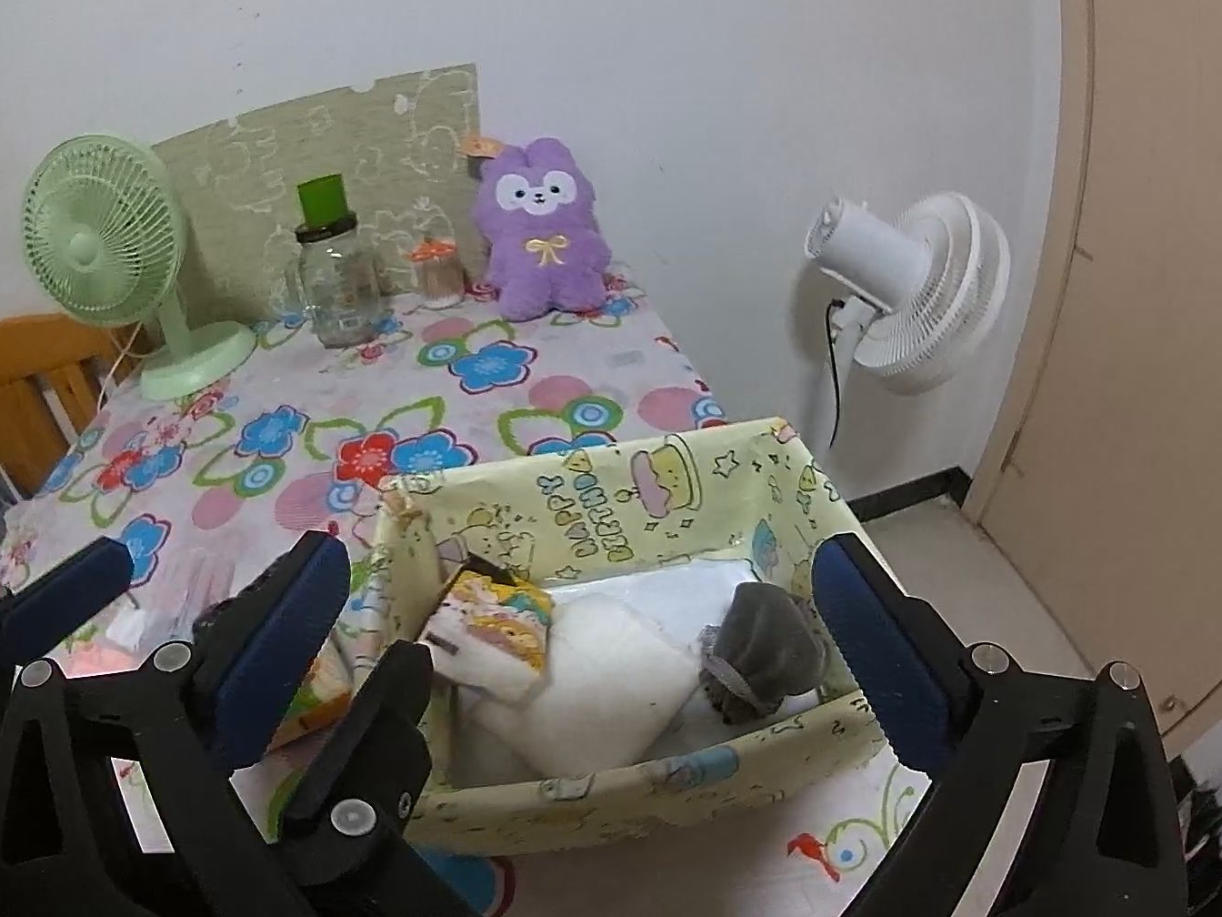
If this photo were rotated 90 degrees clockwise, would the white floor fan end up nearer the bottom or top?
bottom
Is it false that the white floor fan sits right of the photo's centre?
no
